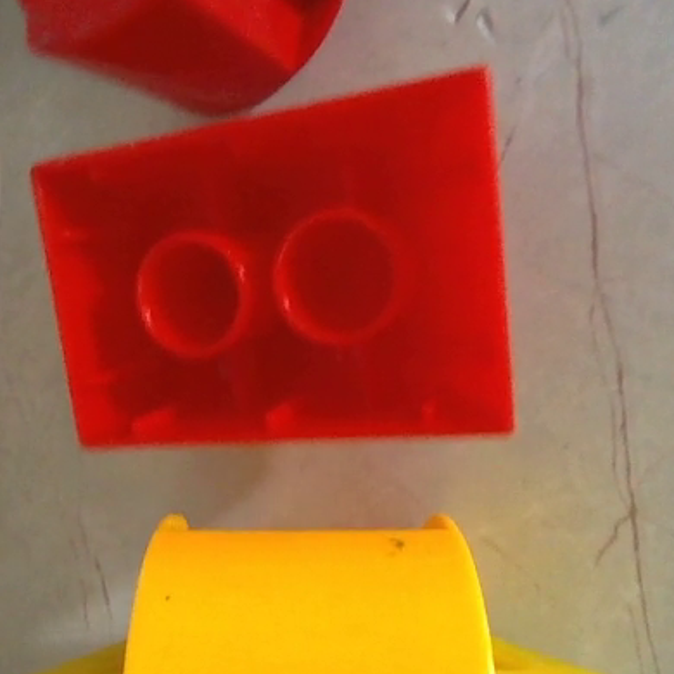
(1) If a waterline drawn on the image rose steadily from its bottom edge, which of the red brick near column 277, row 306 or the yellow brick near column 303, row 669 would it reach last? Return JSON.
Solution: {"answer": "the red brick"}
(2) Treating the image as a 2D array with row 0 at the bottom, is the yellow brick near column 303, row 669 in a higher-numbered row than the red brick near column 277, row 306? Return JSON.
Solution: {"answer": "no"}
